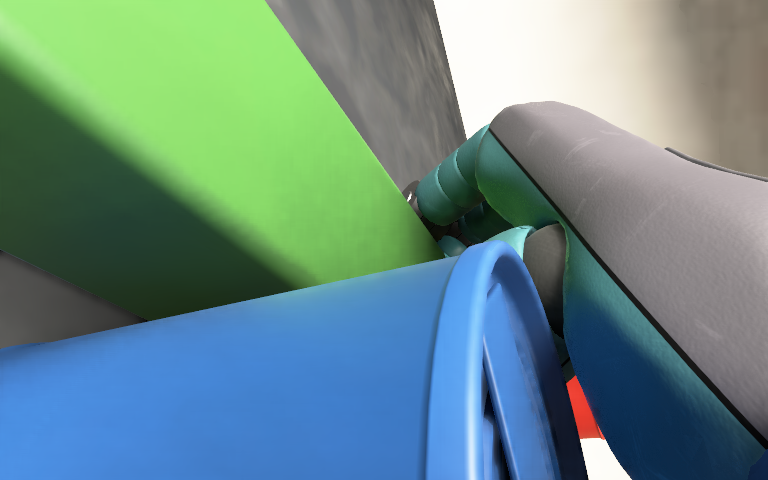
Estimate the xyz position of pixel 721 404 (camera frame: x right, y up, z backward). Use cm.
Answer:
(3.5, -1.7, -5.0)

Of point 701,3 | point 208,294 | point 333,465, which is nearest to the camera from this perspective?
point 333,465

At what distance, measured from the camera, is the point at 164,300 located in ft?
0.325

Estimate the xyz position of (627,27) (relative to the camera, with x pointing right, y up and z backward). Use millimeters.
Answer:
(281, 245, -553)

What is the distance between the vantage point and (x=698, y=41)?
529 mm

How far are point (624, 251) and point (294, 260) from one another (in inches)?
2.09

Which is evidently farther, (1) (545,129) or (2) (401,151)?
(2) (401,151)

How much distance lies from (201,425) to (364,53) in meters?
0.289

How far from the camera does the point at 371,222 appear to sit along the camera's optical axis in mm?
117

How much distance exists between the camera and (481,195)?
141 mm

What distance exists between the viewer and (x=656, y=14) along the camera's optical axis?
54.1cm

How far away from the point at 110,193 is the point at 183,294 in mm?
33

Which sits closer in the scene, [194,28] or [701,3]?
[194,28]

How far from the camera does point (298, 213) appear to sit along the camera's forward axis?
0.293ft

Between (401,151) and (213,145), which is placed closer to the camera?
(213,145)

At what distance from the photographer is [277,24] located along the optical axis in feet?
0.309

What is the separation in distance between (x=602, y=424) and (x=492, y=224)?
9.4 centimetres

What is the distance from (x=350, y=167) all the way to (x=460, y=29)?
581 mm

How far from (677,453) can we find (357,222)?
0.074 metres

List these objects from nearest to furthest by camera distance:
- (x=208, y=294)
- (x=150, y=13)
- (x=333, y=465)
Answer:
(x=333, y=465) → (x=150, y=13) → (x=208, y=294)

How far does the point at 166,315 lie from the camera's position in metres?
0.106

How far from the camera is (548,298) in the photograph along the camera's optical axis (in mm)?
79

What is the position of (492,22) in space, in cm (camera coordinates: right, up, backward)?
(13.8, 27.6, -60.7)
